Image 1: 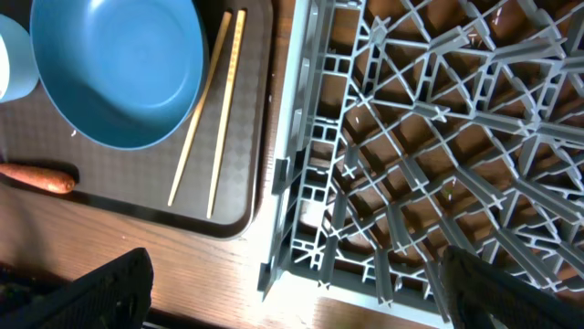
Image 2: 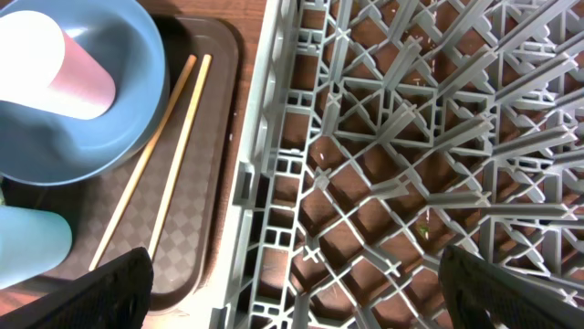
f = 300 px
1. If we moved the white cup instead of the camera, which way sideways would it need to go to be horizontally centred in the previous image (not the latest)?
right
